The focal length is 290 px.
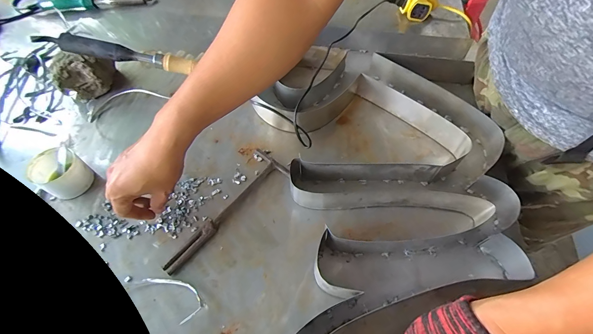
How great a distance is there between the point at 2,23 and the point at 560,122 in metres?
1.155

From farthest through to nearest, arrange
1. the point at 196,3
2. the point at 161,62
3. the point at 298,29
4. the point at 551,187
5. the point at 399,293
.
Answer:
the point at 196,3, the point at 161,62, the point at 551,187, the point at 399,293, the point at 298,29

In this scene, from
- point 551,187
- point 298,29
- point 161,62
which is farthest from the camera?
point 161,62

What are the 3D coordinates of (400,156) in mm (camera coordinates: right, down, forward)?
(175, -17, 494)

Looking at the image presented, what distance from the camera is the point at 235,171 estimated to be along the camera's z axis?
1.589ft

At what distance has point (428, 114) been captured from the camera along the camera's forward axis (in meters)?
0.491

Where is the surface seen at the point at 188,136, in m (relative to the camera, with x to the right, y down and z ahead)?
(-0.130, -0.036, 0.354)

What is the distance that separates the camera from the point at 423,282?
385 millimetres

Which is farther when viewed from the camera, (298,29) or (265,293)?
(265,293)

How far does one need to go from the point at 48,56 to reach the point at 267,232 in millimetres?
655

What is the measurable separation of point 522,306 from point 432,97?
1.247 ft

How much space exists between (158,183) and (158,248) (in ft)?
0.376

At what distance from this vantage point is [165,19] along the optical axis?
74.3 centimetres

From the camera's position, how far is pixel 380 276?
391 mm

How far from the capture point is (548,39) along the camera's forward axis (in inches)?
10.78

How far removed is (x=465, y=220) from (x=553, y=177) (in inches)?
5.33

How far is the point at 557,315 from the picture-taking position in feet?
0.792

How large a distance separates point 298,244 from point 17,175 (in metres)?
0.490

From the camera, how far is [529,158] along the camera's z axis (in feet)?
1.416

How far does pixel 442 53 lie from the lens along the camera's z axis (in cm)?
63.5

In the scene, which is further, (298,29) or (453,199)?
(453,199)

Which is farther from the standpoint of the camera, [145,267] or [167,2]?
[167,2]

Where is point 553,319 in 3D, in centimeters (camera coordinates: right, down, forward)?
(21.1, 12.5, 24.2)
